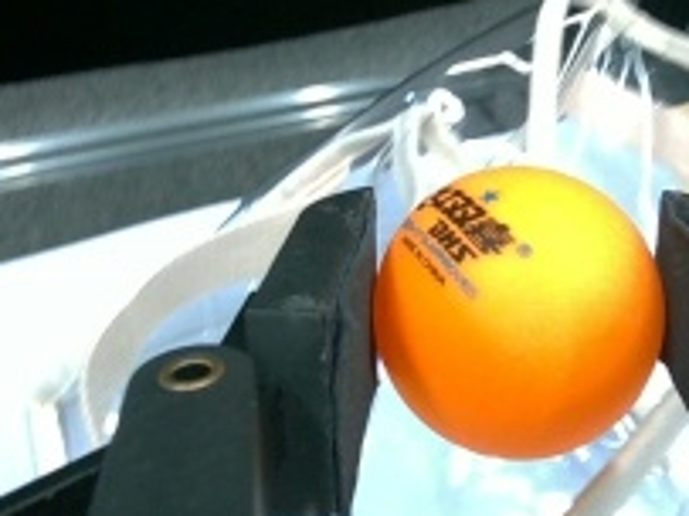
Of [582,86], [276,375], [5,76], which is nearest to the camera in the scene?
[276,375]

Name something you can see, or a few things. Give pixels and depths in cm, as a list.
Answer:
- orange ping-pong ball [520, 310]: 7.0 cm

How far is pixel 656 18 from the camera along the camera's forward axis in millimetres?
1374

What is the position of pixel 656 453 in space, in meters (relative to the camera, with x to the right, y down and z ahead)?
(0.052, 0.033, 0.120)

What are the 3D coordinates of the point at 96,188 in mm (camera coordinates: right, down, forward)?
(-383, -112, 1228)

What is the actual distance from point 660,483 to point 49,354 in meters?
0.277

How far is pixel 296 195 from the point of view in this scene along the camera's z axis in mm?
263

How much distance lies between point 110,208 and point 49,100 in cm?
24.5

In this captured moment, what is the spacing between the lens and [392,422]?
13.26 inches

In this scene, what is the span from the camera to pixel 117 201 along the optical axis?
1.217 meters

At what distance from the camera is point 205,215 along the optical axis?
0.399 meters

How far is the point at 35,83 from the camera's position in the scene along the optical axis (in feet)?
4.324

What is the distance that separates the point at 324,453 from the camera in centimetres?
7.5

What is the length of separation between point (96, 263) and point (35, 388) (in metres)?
0.067

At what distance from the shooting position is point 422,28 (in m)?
1.417

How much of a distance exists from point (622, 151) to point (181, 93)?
3.586 ft

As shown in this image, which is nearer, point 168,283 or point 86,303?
point 168,283
